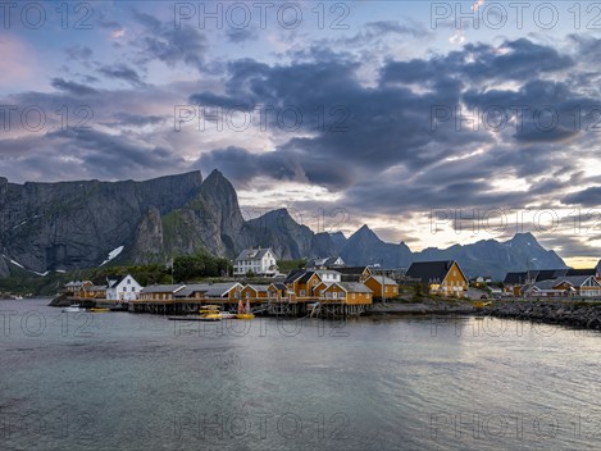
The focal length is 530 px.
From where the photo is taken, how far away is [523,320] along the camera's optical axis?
73.8m

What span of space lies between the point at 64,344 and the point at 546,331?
49.4m

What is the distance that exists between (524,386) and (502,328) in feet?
117

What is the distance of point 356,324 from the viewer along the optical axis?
222 ft

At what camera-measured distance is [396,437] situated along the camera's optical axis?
64.7ft

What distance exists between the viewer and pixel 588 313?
214ft

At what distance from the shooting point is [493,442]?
19.0 metres

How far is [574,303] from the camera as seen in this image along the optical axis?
2967 inches

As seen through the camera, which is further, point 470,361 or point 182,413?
point 470,361

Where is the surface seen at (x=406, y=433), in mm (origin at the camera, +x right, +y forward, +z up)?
(4033, 20204, -7908)

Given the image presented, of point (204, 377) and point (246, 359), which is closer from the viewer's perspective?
point (204, 377)

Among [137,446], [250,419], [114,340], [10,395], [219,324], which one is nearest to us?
[137,446]

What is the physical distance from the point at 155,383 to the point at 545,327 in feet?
163

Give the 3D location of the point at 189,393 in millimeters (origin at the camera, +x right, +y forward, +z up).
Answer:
(-5702, 27223, -8629)

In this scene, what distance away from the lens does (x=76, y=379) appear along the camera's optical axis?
102 ft

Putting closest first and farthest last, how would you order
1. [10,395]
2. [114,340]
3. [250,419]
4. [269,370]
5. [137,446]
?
[137,446]
[250,419]
[10,395]
[269,370]
[114,340]

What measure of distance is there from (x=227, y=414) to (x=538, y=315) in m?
63.3

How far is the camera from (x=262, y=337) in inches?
2078

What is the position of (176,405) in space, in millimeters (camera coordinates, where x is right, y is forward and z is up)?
(-5806, 24864, -8420)

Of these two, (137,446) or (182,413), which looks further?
(182,413)

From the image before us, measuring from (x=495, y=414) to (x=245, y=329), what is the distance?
41740mm

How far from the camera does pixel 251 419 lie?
22.5 metres

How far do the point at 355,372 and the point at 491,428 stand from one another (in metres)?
12.8
